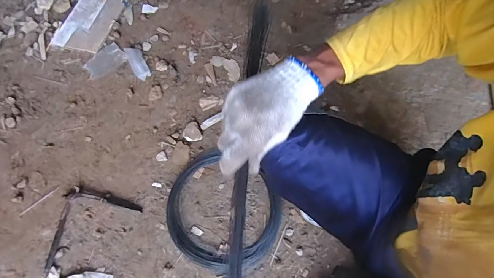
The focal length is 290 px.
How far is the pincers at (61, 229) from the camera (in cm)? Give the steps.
Edges: (44, 271), (142, 207)
Physical size ≈ 31.4 cm
Apparent size = √((142 - 44)² + (271 - 207)²) = 117 px
Depth = focal length × physical size / apparent size = 290 × 31.4 / 117 = 77.8 cm
